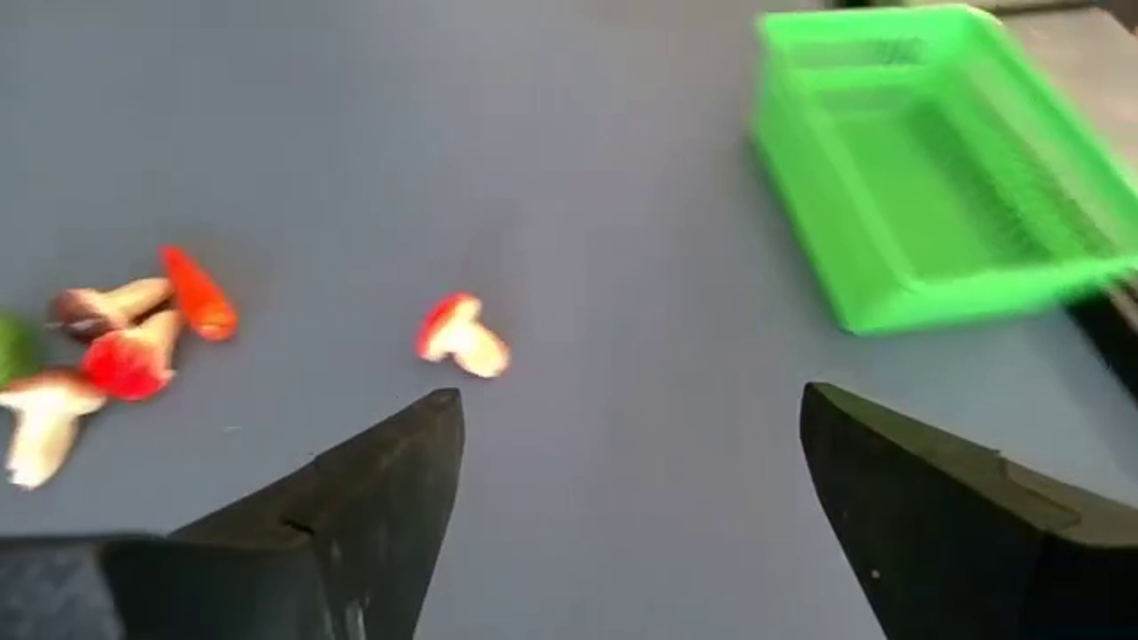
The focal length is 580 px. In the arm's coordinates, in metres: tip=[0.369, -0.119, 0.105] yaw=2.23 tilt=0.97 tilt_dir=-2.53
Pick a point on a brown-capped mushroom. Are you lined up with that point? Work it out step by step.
Brown-capped mushroom: pixel (89, 312)
Going straight down, the gripper lands at: (578, 550)
Gap right in the image ~ -0.177 m
Gap up in the image ~ 0.072 m
Image right, in the arm's axes = (cos(yaw), sin(yaw)) = (cos(2.23), sin(2.23)) = (-0.612, 0.790)
Image up, in the arm's axes = (-sin(yaw), cos(yaw)) = (-0.790, -0.612)
Move = gap right * image right + gap up * image up = -0.177 * (-0.612, 0.790) + 0.072 * (-0.790, -0.612) = (0.051, -0.184) m
Goal = tip + move = (0.369, -0.119) + (0.051, -0.184) = (0.420, -0.303) m
Length of the move = sqrt(0.051**2 + (-0.184)**2) = 0.191 m
Lined up (within 0.02 m)? 0.191 >= 0.02, so no
